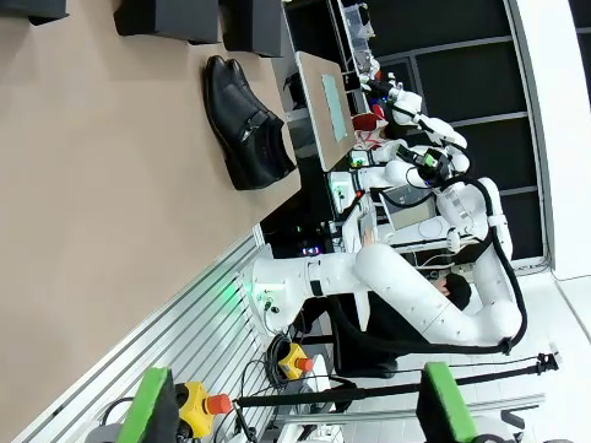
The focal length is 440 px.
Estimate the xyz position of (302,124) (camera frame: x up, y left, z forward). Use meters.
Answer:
(0.521, -0.036, 2.356)

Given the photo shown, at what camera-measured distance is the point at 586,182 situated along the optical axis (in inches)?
136.34

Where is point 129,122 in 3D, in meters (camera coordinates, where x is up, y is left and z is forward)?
(0.138, 0.227, 0.572)

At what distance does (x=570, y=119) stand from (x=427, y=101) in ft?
4.586

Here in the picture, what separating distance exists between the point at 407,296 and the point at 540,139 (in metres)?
3.450

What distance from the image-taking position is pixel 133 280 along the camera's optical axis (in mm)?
531

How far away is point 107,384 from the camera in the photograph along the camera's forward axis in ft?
2.013

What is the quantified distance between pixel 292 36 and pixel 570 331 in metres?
3.805

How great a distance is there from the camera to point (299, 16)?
14.134ft

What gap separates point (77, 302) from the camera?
43.2 centimetres

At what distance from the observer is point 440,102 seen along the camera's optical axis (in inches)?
160.19

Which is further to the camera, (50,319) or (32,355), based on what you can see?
(50,319)

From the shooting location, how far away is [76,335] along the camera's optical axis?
1.375 ft

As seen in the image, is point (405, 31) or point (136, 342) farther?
point (405, 31)

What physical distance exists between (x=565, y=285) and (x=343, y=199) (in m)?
2.557

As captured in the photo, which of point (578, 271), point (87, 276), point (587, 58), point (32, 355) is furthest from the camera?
point (578, 271)

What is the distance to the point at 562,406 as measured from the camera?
2.150 meters
